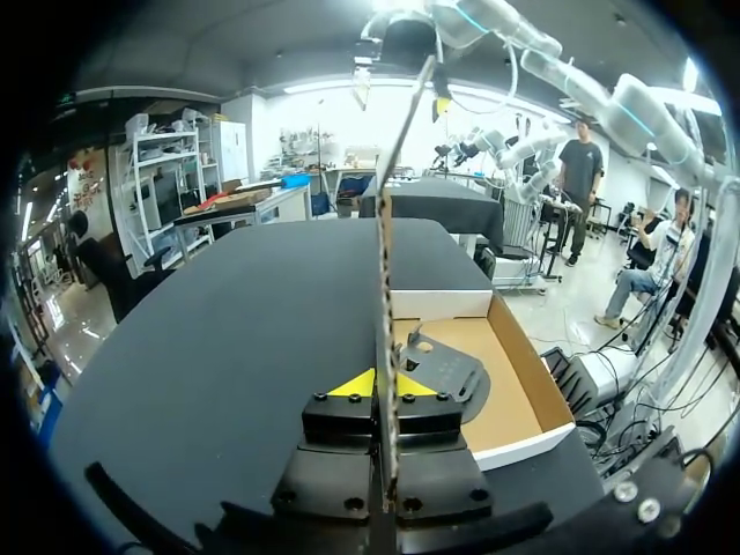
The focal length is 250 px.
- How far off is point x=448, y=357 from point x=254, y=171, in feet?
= 14.6
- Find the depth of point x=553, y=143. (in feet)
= 3.1
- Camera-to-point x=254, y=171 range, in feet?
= 11.5
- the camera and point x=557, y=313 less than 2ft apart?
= no
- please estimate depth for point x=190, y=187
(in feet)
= 7.8
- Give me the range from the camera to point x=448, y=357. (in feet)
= 0.8
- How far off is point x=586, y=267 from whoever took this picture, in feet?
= 7.1
